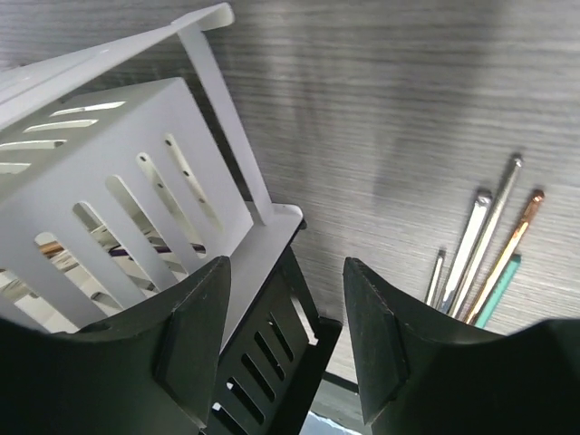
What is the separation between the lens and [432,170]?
0.460 feet

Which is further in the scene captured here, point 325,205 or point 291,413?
point 291,413

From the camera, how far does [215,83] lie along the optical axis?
152 mm

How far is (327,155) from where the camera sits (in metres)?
0.16

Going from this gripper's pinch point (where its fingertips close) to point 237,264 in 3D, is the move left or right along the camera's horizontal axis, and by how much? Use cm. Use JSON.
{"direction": "left", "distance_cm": 2.4}

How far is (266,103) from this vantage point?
15.4 cm

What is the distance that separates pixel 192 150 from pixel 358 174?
0.07 m

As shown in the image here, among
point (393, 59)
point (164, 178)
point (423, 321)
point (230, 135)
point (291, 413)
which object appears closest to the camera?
point (423, 321)

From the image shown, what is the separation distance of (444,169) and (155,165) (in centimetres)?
11.3

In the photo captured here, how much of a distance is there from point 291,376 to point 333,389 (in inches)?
5.61

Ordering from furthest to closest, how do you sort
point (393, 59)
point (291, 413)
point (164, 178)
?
1. point (291, 413)
2. point (164, 178)
3. point (393, 59)

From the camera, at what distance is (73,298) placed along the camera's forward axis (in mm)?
116

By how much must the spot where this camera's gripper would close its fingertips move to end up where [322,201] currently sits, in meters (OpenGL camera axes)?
(0.018, 0.026, -0.031)

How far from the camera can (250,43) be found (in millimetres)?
138

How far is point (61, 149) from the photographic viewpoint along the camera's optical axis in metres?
0.12

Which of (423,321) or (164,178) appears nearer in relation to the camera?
(423,321)

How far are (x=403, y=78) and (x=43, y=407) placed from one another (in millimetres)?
126

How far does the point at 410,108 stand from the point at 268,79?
0.06m

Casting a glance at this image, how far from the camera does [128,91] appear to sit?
0.15 meters

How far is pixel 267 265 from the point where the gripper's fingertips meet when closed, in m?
0.03

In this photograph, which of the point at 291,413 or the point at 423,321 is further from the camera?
the point at 291,413

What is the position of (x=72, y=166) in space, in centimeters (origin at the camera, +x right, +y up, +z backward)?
(-7.0, 1.6, -11.2)

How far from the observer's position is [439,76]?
0.12 meters

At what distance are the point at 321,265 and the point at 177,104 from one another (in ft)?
0.41

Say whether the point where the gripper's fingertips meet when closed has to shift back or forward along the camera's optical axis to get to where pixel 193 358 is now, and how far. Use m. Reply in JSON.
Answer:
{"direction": "back", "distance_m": 0.055}

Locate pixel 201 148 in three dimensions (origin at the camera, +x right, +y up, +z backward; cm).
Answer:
(-4.0, 3.1, -15.7)

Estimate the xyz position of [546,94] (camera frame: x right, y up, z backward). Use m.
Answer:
(0.077, 0.037, -0.105)
